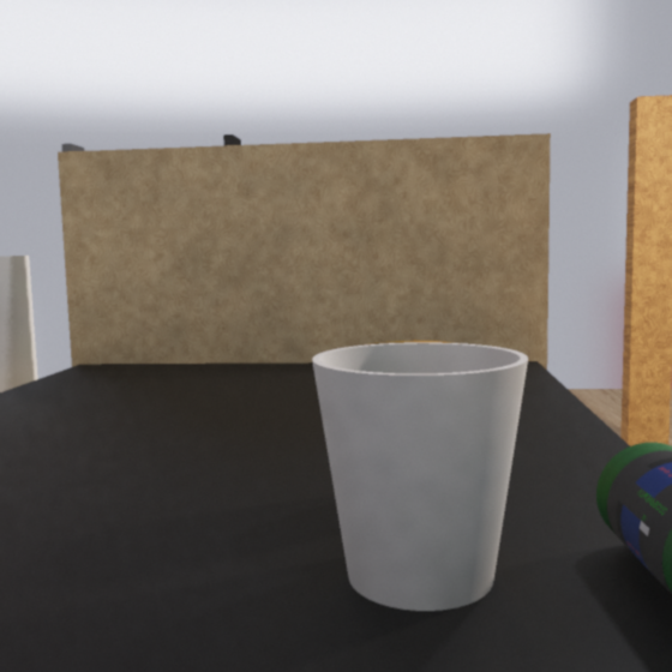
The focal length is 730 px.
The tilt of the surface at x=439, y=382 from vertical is 8°.
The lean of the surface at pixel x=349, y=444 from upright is 8°.
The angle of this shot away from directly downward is 83°.
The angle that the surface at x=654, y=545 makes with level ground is 85°.
